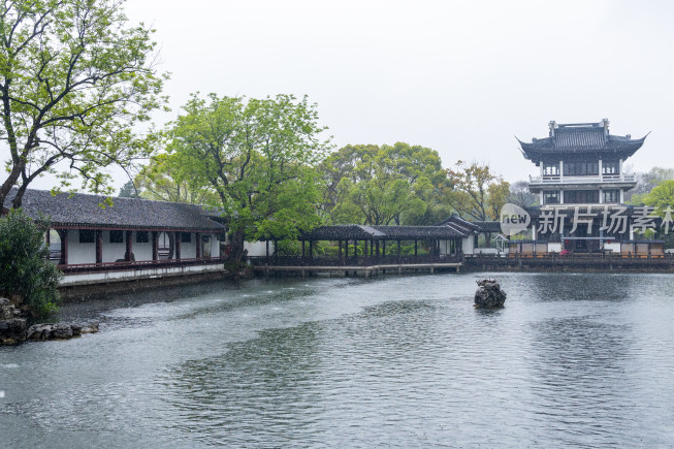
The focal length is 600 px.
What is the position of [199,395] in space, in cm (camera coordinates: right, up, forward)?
(-325, -405, 1404)

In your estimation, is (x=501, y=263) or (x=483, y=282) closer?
(x=483, y=282)

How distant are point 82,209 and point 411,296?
2082cm

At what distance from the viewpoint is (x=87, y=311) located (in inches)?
1090

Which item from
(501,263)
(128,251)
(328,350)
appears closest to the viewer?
(328,350)

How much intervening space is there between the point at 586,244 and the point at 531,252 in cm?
615

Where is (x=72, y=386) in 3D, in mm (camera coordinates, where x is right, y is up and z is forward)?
(-6518, -3996, 14546)

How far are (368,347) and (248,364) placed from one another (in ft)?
15.1

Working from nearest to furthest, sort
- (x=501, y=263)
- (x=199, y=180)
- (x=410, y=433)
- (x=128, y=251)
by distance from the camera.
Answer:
(x=410, y=433)
(x=128, y=251)
(x=199, y=180)
(x=501, y=263)

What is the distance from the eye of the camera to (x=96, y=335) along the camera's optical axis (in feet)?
70.0

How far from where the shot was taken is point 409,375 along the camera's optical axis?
52.9ft

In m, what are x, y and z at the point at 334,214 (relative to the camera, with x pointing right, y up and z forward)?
(-0.25, 1.14, 65.96)

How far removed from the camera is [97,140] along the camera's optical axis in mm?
29138

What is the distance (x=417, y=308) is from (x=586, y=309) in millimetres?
8194

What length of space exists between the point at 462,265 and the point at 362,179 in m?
17.2

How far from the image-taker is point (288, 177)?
49.4 metres

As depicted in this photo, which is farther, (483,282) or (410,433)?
(483,282)

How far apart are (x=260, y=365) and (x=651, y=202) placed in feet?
186

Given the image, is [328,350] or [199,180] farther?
[199,180]

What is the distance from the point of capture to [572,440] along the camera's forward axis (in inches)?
443

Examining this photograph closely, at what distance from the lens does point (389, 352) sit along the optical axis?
19.2 m

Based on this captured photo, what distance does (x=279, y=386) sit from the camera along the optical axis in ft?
48.9

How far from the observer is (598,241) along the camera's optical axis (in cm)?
6356
